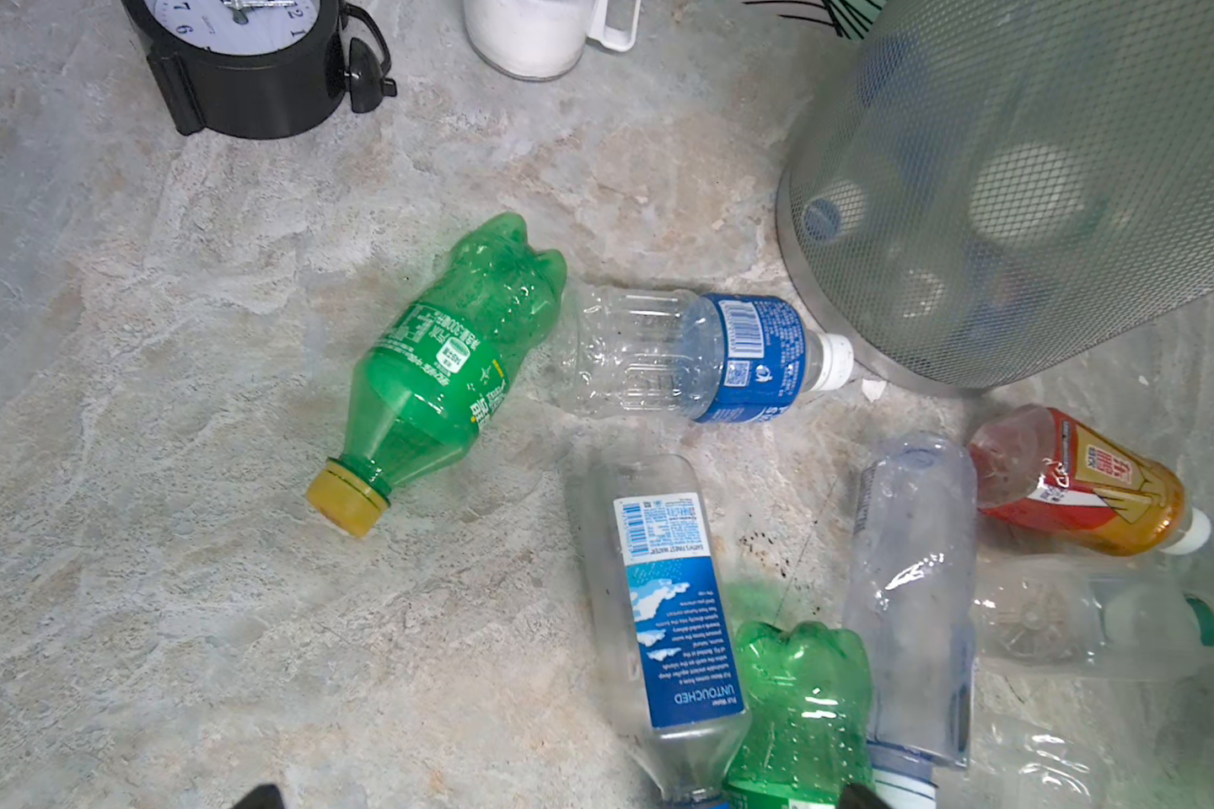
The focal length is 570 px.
Drawing a vertical divider line midway between the black clock and the green bottle at (x=434, y=374), which side of it is the black clock on, right or left?
1. left
2. right
Answer:
1.
Does the black clock lie within pixel columns 0 to width / 2?
1. no
2. yes
Answer:
2.
In standard image coordinates, where y grows downward, which of the black clock or the green bottle at (x=434, y=374) has the smaller y value?
1. the green bottle
2. the black clock
Answer:
2.
